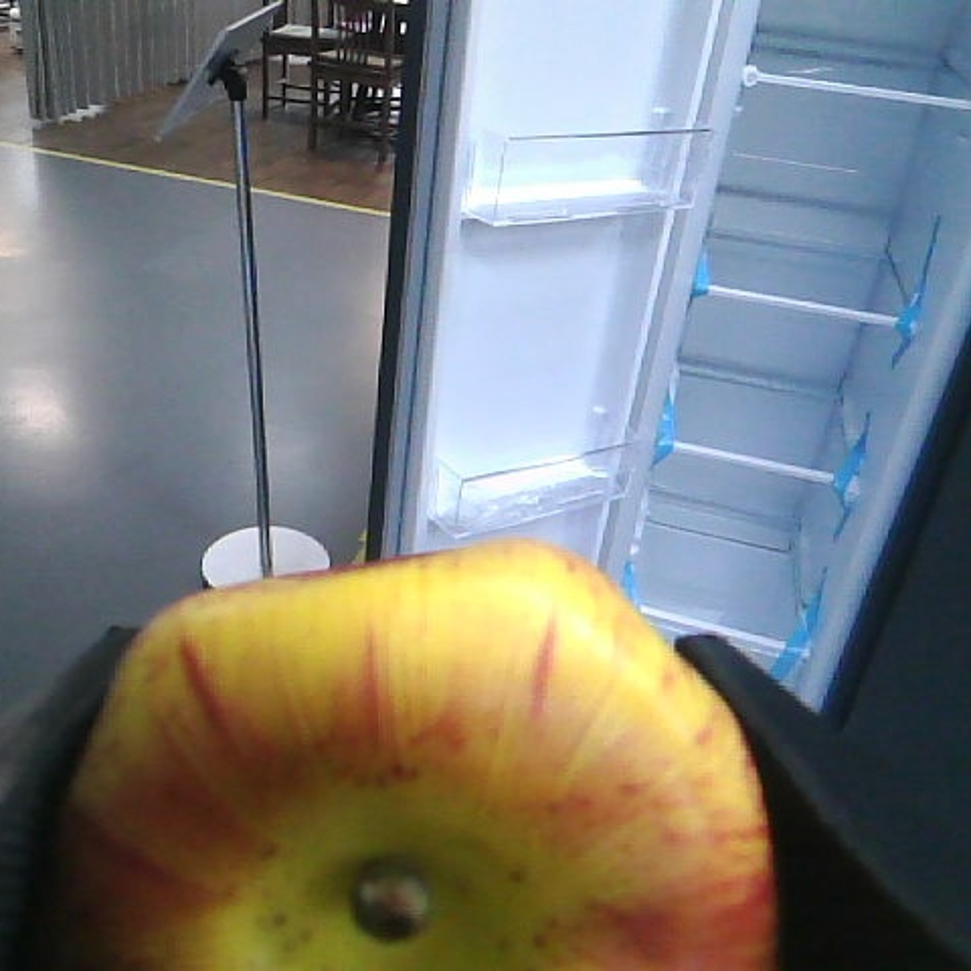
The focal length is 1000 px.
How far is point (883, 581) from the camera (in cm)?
137.2
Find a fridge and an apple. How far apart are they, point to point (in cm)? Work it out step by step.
Fridge: pixel (702, 231), depth ≈ 127.1 cm
Apple: pixel (444, 759), depth ≈ 8.3 cm
Offset in the image plane ≈ 47.3 cm
Depth offset = 127.1 − 8.3 = 118.8 cm
Straight-line distance = √(offset in the image plane² + depth offset²) = √(47.3² + 118.8²) = 127.9 cm
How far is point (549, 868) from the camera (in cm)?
8.3
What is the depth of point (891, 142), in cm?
158.6
